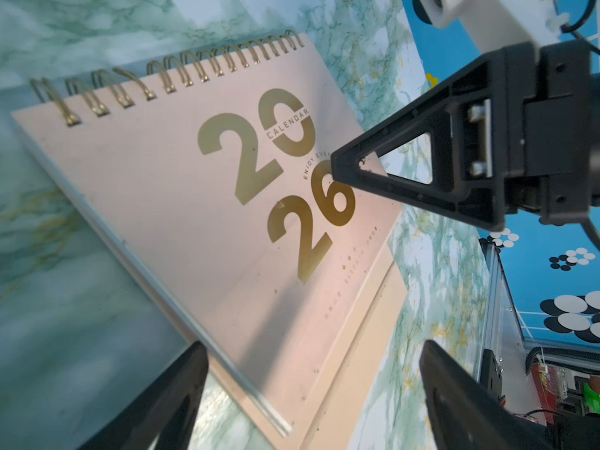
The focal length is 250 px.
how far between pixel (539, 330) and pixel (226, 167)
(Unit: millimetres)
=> 785 millimetres
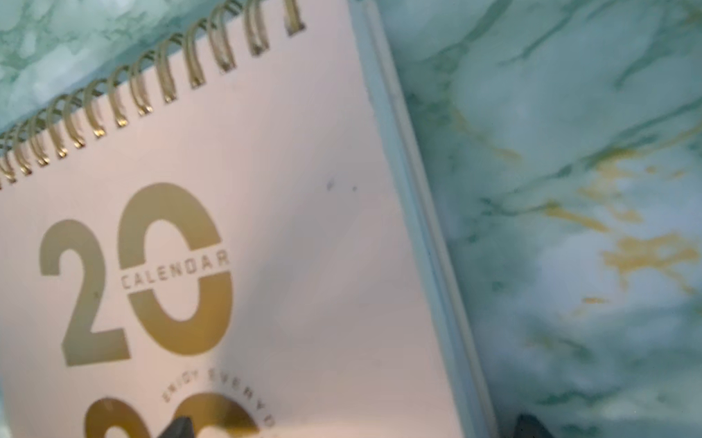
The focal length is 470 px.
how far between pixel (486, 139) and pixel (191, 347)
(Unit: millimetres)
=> 82 millimetres
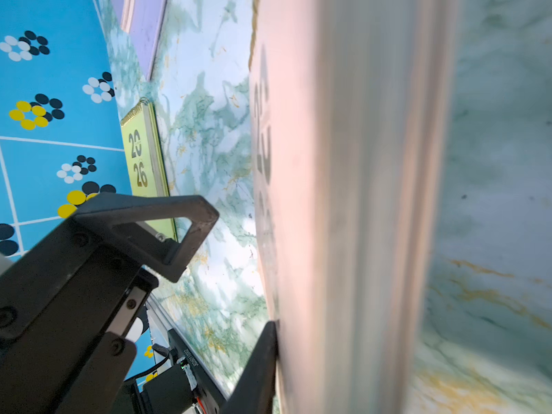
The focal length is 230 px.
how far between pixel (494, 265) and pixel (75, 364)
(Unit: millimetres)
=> 186 millimetres
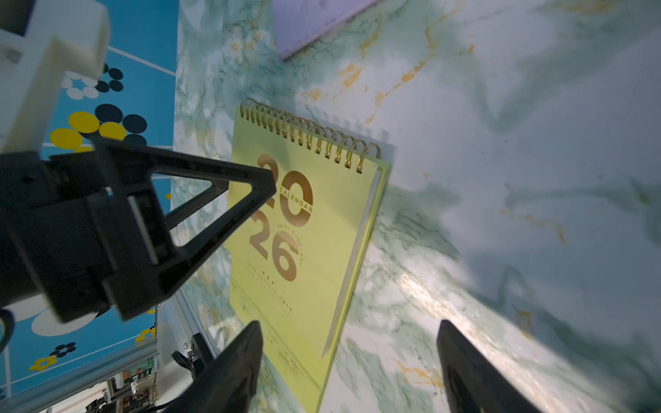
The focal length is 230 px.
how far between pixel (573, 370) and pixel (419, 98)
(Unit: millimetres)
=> 127 millimetres
